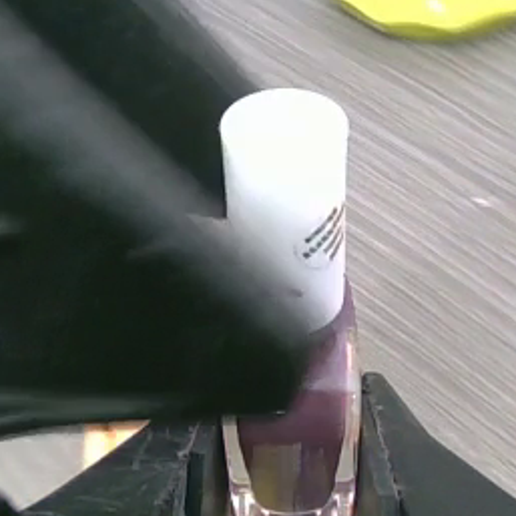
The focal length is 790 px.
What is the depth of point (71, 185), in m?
0.066
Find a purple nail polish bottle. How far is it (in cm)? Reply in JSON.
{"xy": [294, 458], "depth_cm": 11.1}
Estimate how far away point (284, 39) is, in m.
0.562
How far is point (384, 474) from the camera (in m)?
0.094
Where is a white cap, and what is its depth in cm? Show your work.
Location: (284, 137)
Opposite edges: (280, 279), (285, 88)
Apparent size = sqrt((285 - 280)^2 + (279 - 88)^2) = 191 px
Physical size: about 2.4 cm
Depth = focal length * physical size / apparent size = 790 * 2.4 / 191 = 9.9 cm
